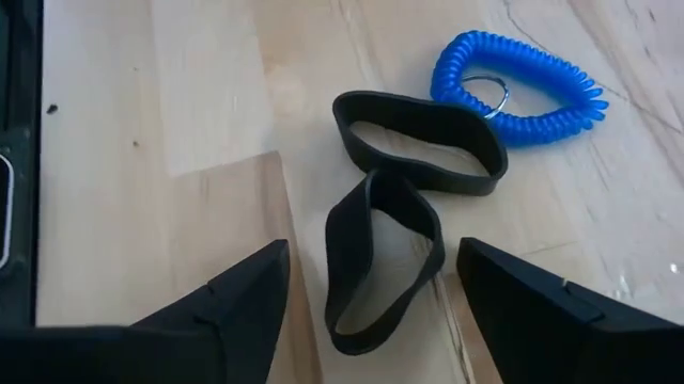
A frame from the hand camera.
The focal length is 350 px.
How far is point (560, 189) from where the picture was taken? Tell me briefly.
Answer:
Maybe 10.3 centimetres.
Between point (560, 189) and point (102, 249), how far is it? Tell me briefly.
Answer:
Best guess: 14.4 centimetres.
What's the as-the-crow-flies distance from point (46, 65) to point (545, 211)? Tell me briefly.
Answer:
Estimated: 18.4 centimetres.
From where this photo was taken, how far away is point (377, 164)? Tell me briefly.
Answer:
10.1 centimetres, roughly.
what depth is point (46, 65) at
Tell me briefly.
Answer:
13.0 centimetres from the camera.
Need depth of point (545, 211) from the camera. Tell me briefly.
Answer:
It's roughly 10.2 centimetres from the lens.
